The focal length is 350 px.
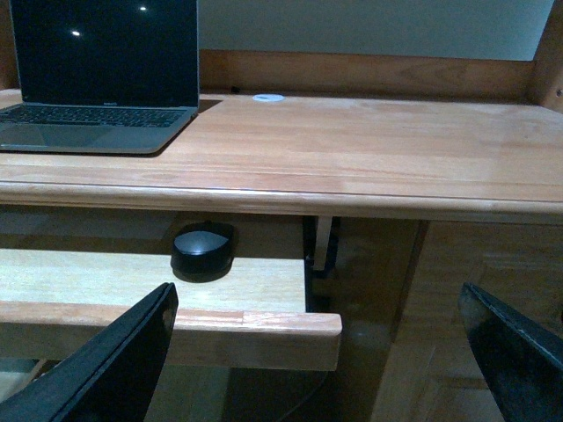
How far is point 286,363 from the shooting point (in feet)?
0.855

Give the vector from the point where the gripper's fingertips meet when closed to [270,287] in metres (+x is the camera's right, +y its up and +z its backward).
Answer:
(-0.018, -0.044, -0.223)

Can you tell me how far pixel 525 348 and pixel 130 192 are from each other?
31.0cm

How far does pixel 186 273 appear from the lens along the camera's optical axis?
1.058 feet

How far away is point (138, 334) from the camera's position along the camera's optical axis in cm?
7.9

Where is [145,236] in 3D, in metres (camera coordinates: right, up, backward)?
(-0.149, -0.024, -0.383)

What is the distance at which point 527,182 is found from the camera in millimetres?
354

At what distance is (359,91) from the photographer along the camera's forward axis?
2.417 ft

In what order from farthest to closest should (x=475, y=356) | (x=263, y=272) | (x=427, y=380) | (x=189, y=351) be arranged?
(x=427, y=380) → (x=263, y=272) → (x=189, y=351) → (x=475, y=356)

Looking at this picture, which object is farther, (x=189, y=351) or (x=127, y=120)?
(x=127, y=120)

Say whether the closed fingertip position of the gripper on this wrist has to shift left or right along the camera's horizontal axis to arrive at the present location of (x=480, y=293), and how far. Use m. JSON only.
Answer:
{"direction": "right", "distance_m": 0.044}

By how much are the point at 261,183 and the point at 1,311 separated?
0.224 m

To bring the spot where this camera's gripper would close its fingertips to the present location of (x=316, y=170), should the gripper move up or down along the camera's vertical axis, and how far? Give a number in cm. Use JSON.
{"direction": "up", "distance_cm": 7.0}

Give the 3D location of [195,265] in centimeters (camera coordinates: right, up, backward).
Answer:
(-7.9, -4.5, -32.0)

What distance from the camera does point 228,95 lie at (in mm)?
685

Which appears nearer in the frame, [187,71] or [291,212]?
[291,212]

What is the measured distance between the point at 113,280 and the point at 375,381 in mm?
371

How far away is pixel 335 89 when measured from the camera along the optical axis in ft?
2.423

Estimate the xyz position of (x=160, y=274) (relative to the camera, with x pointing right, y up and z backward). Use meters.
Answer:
(-0.115, -0.057, -0.332)

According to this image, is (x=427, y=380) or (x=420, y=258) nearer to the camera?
(x=420, y=258)

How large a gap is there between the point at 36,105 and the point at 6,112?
5.0cm

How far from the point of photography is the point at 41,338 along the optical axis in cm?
24.9

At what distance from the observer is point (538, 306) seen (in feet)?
1.278

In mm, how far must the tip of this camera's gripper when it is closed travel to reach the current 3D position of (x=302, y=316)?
166

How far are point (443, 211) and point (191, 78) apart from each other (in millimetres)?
422

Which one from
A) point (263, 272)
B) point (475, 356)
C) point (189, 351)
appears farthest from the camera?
point (263, 272)

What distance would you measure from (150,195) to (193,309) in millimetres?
116
